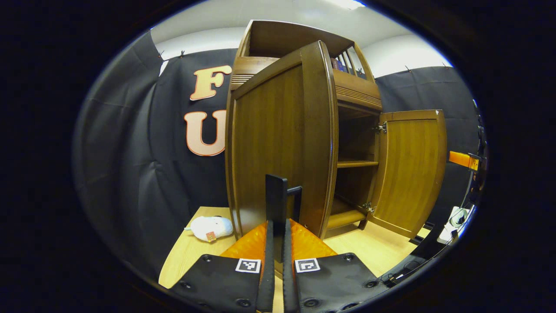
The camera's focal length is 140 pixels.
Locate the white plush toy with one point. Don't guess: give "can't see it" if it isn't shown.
(x=210, y=227)
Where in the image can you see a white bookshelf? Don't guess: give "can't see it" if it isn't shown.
can't see it
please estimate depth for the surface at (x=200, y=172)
It's about 81.8 centimeters away.
